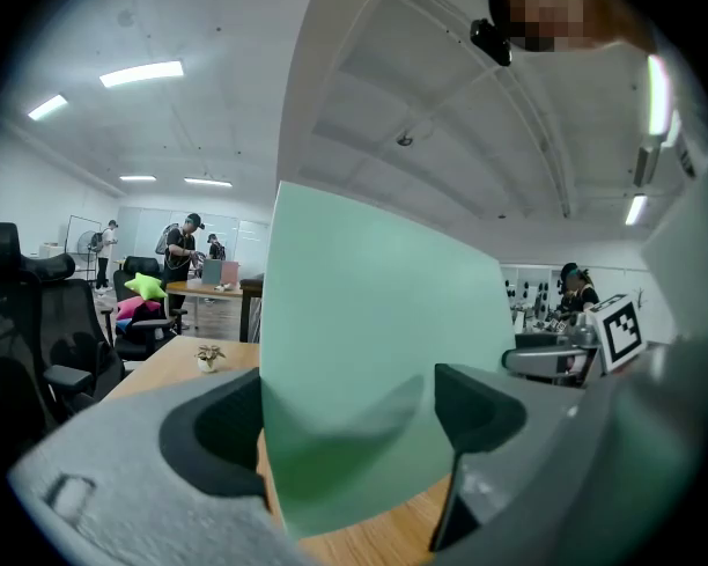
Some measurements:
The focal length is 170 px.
**Question:** Can you see the board?
**Answer:** Yes.

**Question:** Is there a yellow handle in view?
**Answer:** No.

**Question:** Camera-to-point at 347,352 range? No need to be exact. Tell me briefly.
**Answer:** 83 mm from the camera.

